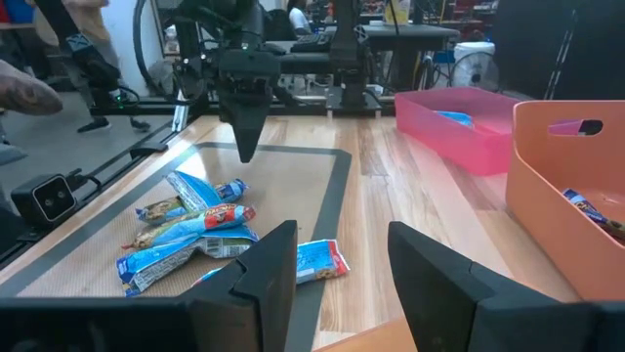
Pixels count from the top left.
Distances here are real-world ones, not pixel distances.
Query: distance the spot at pixel <250, 104> and the spot at pixel <565, 264>
Tell me briefly.
Result: approx 14.2 inches
Query: The spot at pixel <119, 190> from the spot at pixel <274, 251>, distance? Tell me briefly.
Result: Around 18.3 inches.
Query: please estimate depth for the spot at pixel <565, 264>
Tell me briefly.
Result: I'd say 11.1 inches.
Query: What's the camera's distance to the spot at pixel <557, 212>? Tell me briefly.
Result: That's 11.2 inches.
Query: Looking from the camera, how much further away is the spot at pixel <119, 190> than the spot at pixel <494, 254>? Tell me briefly.
Result: About 5.5 inches further away.
